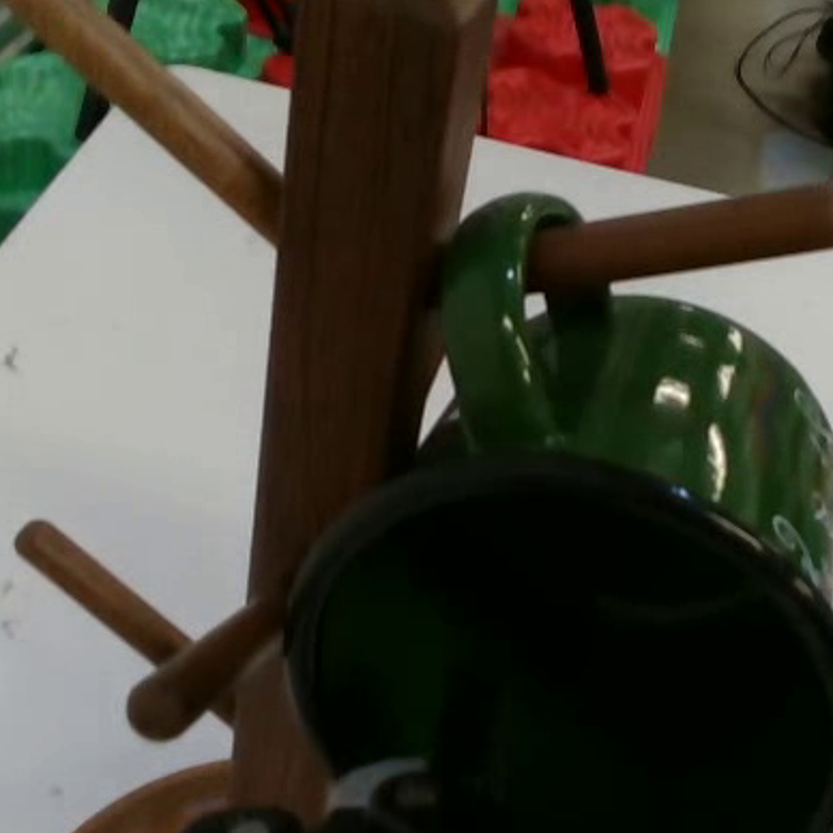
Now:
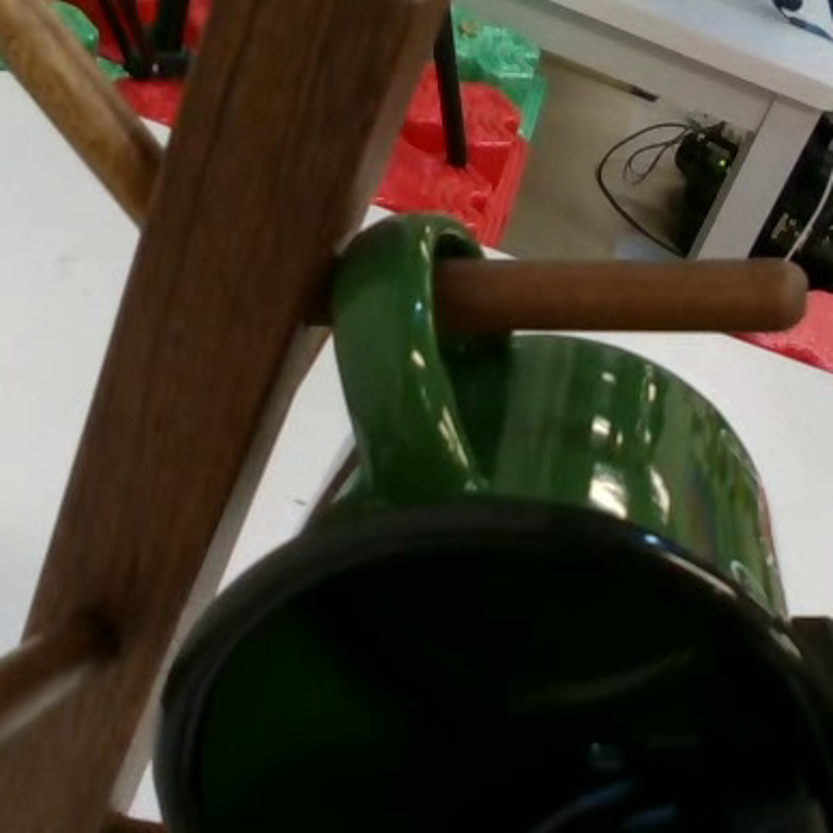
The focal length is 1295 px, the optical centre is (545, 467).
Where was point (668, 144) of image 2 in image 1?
[808, 32]
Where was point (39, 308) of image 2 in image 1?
[235, 288]
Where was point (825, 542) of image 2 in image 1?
out of view
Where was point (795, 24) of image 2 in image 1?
out of view
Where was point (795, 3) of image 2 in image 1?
out of view
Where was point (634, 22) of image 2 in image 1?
out of view
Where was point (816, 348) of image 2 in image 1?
out of view
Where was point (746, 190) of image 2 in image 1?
out of view
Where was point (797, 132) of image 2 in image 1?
out of view
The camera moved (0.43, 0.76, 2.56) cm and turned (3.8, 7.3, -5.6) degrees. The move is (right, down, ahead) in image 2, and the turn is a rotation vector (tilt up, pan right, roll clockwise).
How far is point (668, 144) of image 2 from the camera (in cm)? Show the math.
Same point in image 1: (808, 32)
Lens distortion: small
Corrected for the turn = (808, 32) rotated by (-3.8, -7.3, 5.6) degrees = (672, 151)
Parallax in y = 151 − 144 = 7 px, too small to triangulate
Depth by eye ≈ 263.5 cm
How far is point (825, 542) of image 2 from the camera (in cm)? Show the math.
Same point in image 1: out of view, so can't triangulate
Depth by eye ≈ 67.4 cm
